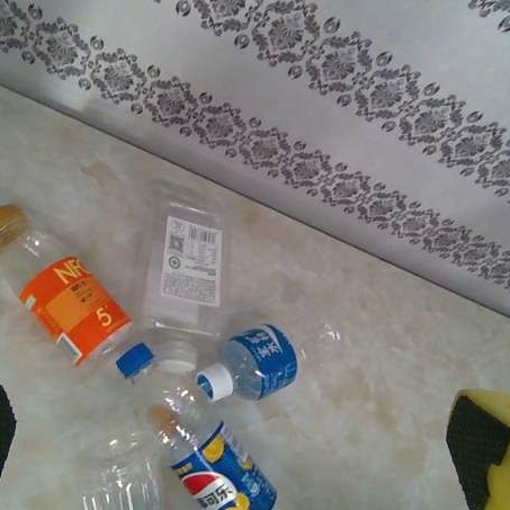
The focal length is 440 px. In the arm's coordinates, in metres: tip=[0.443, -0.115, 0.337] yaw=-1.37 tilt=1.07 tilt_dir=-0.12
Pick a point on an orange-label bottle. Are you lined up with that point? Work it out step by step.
Orange-label bottle: at (59, 294)
Going straight down, the gripper lands at: (22, 475)
Error right in the image ≈ -0.008 m (as if seen from straight overhead; perspective puts the point's pixel right of the landing spot)
Error up in the image ≈ 0.126 m
Image right, in the arm's axes = (cos(yaw), sin(yaw)) = (cos(-1.37), sin(-1.37)) = (0.199, -0.980)
Image up, in the arm's axes = (-sin(yaw), cos(yaw)) = (0.980, 0.199)
Move = error right × image right + error up × image up = -0.008 × (0.199, -0.980) + 0.126 × (0.980, 0.199) = (0.122, 0.033) m
Goal = tip + move = (0.443, -0.115) + (0.122, 0.033) = (0.565, -0.082) m
Length of the move = √(0.122² + 0.033²) = 0.126 m
Lined up (within 0.02 m)? 0.126 ≥ 0.02, so no
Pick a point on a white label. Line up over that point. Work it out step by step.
White label: at (188, 266)
Going straight down, the gripper lands at: (22, 475)
Error right in the image ≈ 0.103 m
Error up in the image ≈ 0.181 m
Image right, in the arm's axes = (cos(yaw), sin(yaw)) = (cos(-1.37), sin(-1.37)) = (0.199, -0.980)
Image up, in the arm's axes = (-sin(yaw), cos(yaw)) = (0.980, 0.199)
Move = error right × image right + error up × image up = 0.103 × (0.199, -0.980) + 0.181 × (0.980, 0.199) = (0.198, -0.065) m
Goal = tip + move = (0.443, -0.115) + (0.198, -0.065) = (0.641, -0.180) m
Length of the move = √(0.198² + (-0.065)²) = 0.208 m
Lined up before the move (within 0.02 m)? 0.208 ≥ 0.02, so no
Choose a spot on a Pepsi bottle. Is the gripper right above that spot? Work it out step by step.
Pepsi bottle: at (205, 457)
Going straight down, the gripper lands at: (22, 475)
Error right in the image ≈ 0.125 m
Error up in the image ≈ 0.014 m
Image right, in the arm's axes = (cos(yaw), sin(yaw)) = (cos(-1.37), sin(-1.37)) = (0.199, -0.980)
Image up, in the arm's axes = (-sin(yaw), cos(yaw)) = (0.980, 0.199)
Move = error right × image right + error up × image up = 0.125 × (0.199, -0.980) + 0.014 × (0.980, 0.199) = (0.039, -0.120) m
Goal = tip + move = (0.443, -0.115) + (0.039, -0.120) = (0.482, -0.235) m
Length of the move = √(0.039² + (-0.120)²) = 0.126 m
Lined up (within 0.02 m)? 0.126 ≥ 0.02, so no
